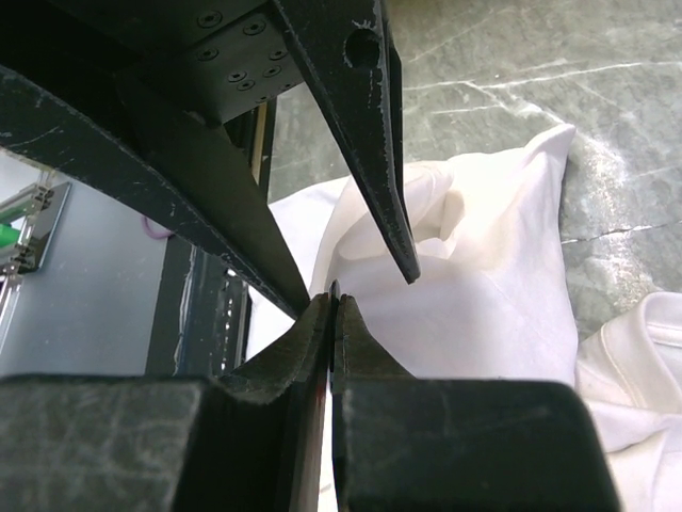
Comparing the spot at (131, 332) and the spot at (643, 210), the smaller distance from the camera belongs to the spot at (643, 210).
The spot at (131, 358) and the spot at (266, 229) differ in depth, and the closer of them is the spot at (266, 229).
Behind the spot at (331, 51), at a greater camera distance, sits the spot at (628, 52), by 209 mm.
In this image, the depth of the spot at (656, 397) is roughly 205 mm.
